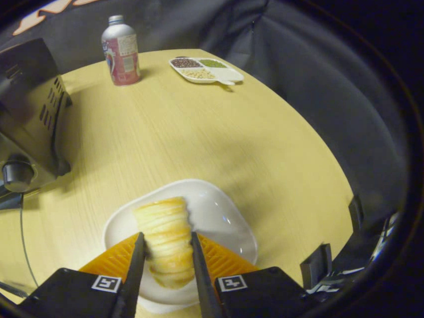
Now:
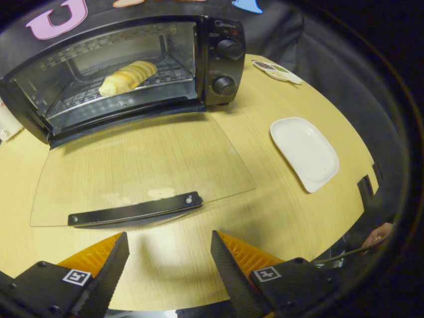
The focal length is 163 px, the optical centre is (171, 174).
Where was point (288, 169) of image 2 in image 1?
hidden
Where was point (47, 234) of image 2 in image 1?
out of view
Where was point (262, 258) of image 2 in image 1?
on the gripper
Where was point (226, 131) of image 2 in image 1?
[53, 222]
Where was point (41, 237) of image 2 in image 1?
out of view
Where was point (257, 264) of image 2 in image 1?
on the gripper
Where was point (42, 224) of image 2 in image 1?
out of view
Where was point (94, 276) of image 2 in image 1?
on the gripper
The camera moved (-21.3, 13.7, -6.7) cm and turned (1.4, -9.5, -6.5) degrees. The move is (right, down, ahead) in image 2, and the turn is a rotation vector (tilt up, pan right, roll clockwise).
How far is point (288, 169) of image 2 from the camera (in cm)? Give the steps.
In image 1: hidden, so can't triangulate
Depth by eye ≈ 19.6 cm
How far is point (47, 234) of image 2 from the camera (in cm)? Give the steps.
In image 1: out of view, so can't triangulate
Depth by eye ≈ 17.9 cm
